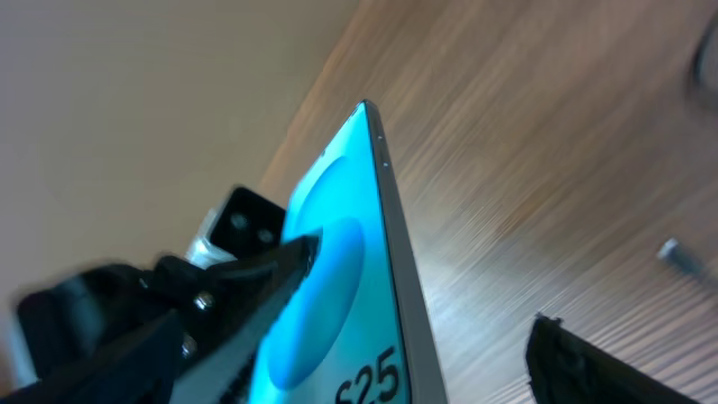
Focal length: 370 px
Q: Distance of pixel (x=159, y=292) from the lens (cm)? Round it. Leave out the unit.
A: 16
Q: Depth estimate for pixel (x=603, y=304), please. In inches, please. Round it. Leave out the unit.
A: 14
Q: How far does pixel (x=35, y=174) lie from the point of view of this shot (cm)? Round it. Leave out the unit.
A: 46
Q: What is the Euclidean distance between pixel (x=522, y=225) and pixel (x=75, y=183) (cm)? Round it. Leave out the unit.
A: 58
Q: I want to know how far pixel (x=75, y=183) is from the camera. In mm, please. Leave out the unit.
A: 503
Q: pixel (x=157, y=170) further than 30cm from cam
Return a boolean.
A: True
